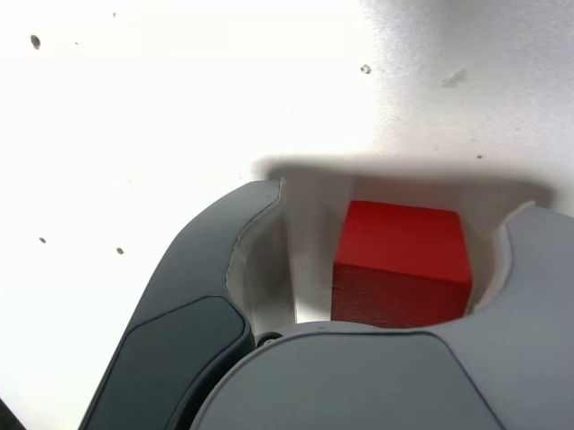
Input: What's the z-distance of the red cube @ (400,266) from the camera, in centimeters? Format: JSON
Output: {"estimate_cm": 10.6}
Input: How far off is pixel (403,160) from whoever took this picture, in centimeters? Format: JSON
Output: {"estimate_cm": 12.6}
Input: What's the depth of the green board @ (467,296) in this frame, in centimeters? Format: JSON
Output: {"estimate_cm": null}
